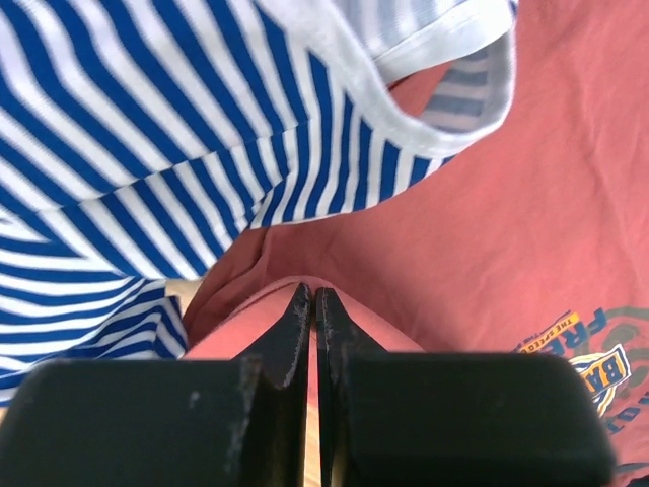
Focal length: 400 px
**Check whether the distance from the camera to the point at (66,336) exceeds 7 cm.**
yes

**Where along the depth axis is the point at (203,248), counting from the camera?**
15.2 cm

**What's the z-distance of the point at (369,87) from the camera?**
10.5 cm

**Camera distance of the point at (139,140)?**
9.7 cm

